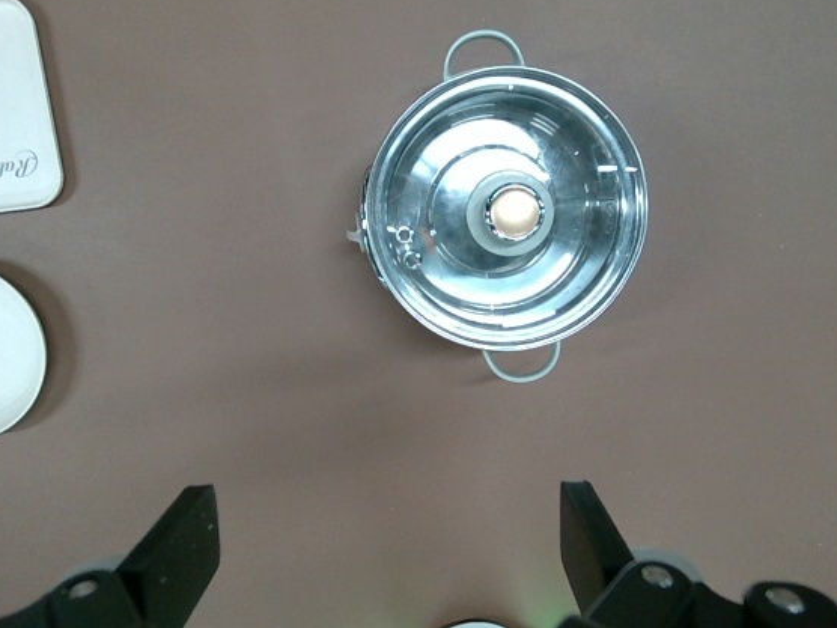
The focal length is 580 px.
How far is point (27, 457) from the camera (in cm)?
66.2
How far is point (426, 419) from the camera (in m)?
0.657
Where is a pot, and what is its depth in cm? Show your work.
Pixel: (503, 217)
Opposite edges: (426, 326), (587, 91)
Span in pixels = √((587 - 426)² + (326 - 91)²) = 285 px
Actual span ≈ 24.3 cm
Depth = focal length × actual span / span in pixels = 580 × 24.3 / 285 = 49.5 cm
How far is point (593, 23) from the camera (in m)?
0.610
